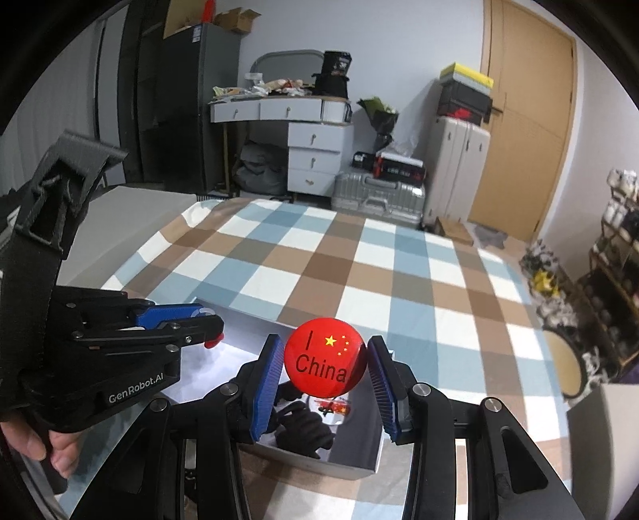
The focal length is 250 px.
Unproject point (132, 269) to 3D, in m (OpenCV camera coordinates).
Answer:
(-0.317, -0.015, 0.309)

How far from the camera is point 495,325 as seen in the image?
296mm

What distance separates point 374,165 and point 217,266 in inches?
41.50

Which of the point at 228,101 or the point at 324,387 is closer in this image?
the point at 324,387

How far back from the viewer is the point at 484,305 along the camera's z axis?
327 mm

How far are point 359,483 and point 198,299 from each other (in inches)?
8.41

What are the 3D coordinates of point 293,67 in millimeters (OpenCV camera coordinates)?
(-247, -1551, 1305)

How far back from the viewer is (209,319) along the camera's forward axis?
0.514 feet

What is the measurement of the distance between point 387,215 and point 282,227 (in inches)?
34.20

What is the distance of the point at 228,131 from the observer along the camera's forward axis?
148.2 cm

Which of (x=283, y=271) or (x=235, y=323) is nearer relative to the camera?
(x=235, y=323)

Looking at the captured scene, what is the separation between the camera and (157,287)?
29.3cm

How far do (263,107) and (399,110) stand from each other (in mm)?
938

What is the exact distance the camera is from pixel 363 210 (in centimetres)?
121.6

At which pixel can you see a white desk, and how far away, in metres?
(287, 109), 1.181 metres

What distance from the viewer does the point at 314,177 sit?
1.446 m

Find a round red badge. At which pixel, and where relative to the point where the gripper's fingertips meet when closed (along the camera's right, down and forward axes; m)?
[324,358], offset (-0.002, 0.003, -0.012)

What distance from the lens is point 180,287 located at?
300 millimetres

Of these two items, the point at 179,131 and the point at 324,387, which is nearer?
the point at 324,387
